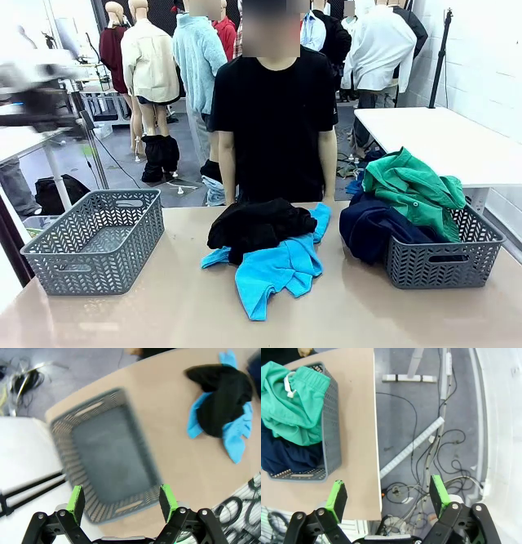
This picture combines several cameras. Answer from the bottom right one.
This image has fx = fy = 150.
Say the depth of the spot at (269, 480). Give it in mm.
approx. 452 millimeters
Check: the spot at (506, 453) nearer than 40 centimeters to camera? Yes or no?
no
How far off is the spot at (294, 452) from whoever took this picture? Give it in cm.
approx. 34.8 centimeters
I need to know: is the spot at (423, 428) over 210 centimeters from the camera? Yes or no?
no
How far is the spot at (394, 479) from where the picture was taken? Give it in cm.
approx. 118.2 centimeters
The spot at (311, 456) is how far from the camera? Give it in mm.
approx. 382 millimeters
